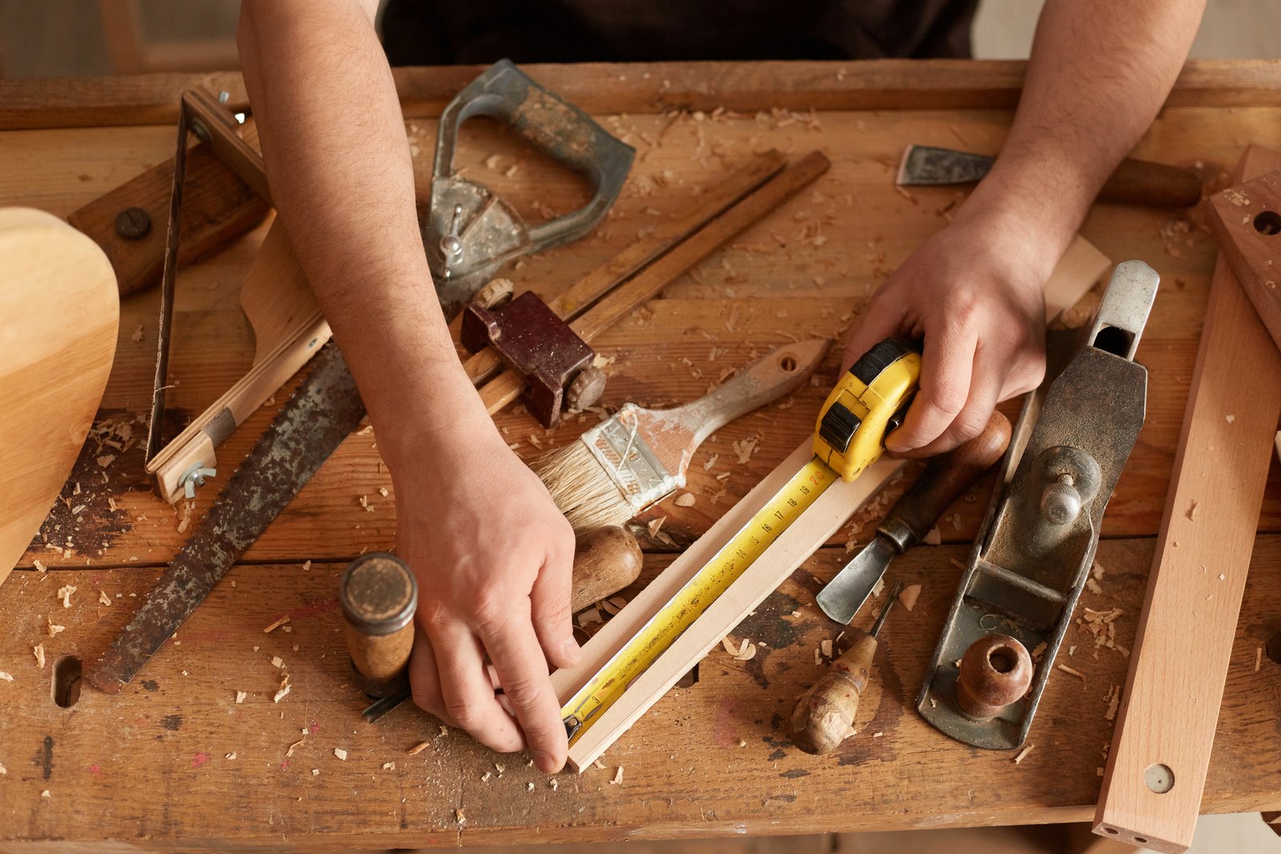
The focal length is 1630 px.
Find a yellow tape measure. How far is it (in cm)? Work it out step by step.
Location: (834, 461)
Edges: (569, 738), (915, 354)
Apparent size = √((915 - 569)² + (738 - 354)²) = 517 px
True size ≈ 28.9 cm
Depth = focal length · true size / apparent size = 1630 · 28.9 / 517 = 91.1 cm
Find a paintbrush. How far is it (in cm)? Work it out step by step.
Location: (663, 441)
Edges: (557, 502), (826, 346)
Apparent size = √((826 - 557)² + (502 - 346)²) = 311 px
True size ≈ 17.9 cm
Depth = focal length · true size / apparent size = 1630 · 17.9 / 311 = 93.8 cm
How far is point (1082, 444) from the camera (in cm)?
92.5
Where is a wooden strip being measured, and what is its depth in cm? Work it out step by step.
Location: (760, 571)
Edges: (572, 748), (1098, 252)
Apparent size = √((1098 - 572)² + (748 - 252)²) = 723 px
True size ≈ 40.4 cm
Depth = focal length · true size / apparent size = 1630 · 40.4 / 723 = 91.1 cm
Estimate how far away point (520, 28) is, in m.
1.18
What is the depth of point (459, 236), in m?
0.99
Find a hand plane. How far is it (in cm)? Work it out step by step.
Location: (1043, 527)
Edges: (962, 738), (1139, 262)
Apparent size = √((1139 - 962)² + (738 - 262)²) = 508 px
True size ≈ 28.6 cm
Depth = focal length · true size / apparent size = 1630 · 28.6 / 508 = 91.8 cm
